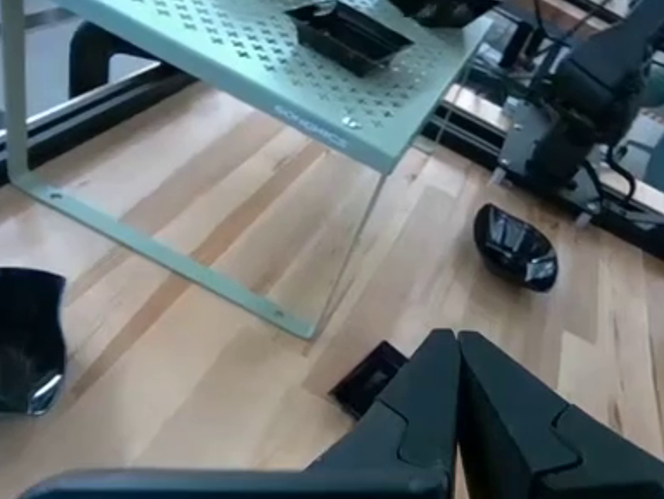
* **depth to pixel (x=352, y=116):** 29.6 cm
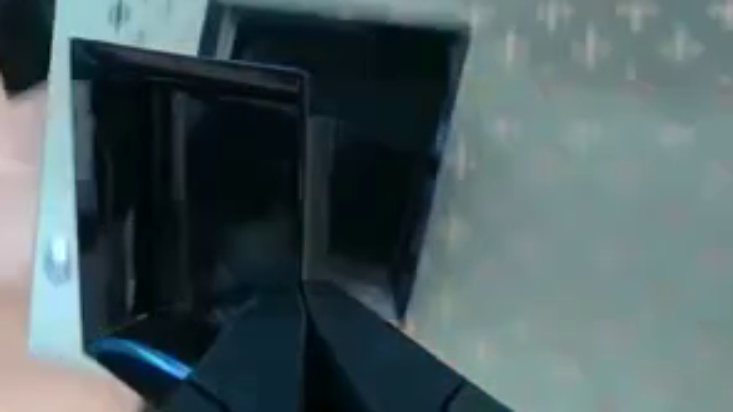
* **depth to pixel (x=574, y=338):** 17.3 cm
